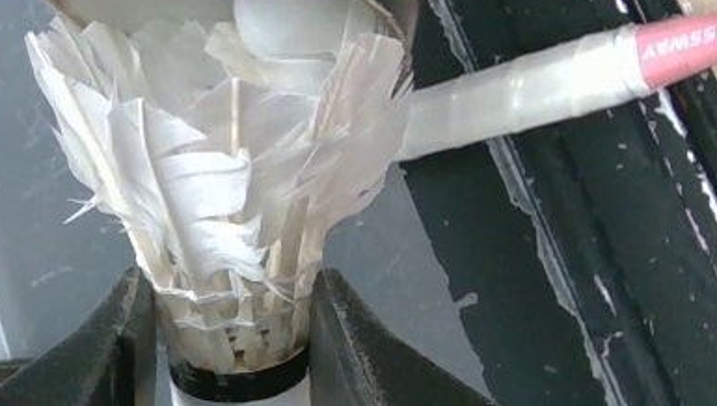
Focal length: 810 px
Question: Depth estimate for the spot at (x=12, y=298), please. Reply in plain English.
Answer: Close to 58.2 cm.

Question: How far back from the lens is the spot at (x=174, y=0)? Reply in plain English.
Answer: 11.7 cm from the camera.

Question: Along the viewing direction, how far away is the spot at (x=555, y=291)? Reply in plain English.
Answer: 32.9 cm from the camera.

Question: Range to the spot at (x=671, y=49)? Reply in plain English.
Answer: Approximately 26.5 cm.

